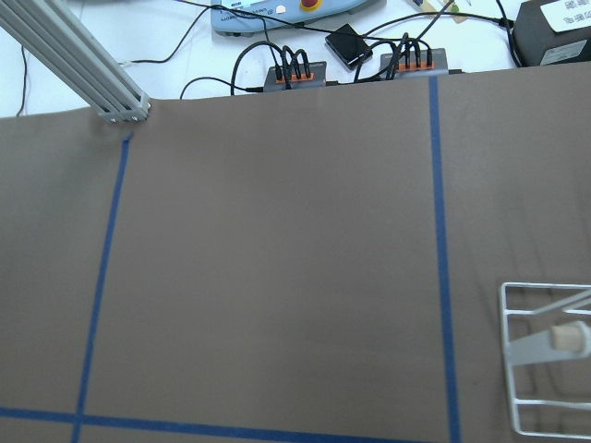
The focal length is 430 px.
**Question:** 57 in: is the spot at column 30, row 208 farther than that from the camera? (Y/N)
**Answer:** N

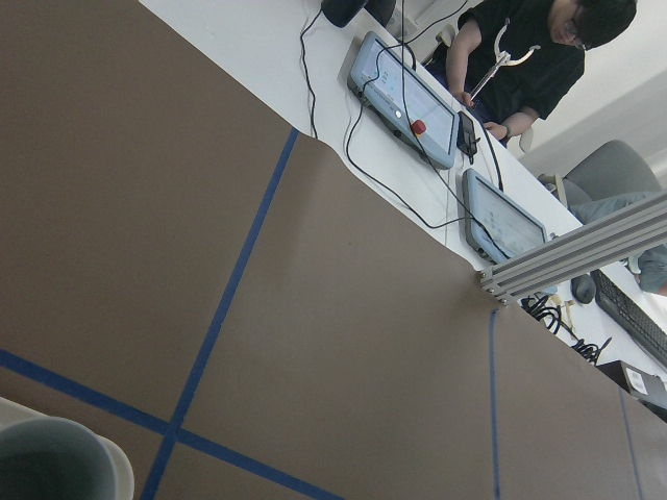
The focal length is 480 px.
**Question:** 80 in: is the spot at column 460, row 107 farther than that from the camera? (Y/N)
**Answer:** N

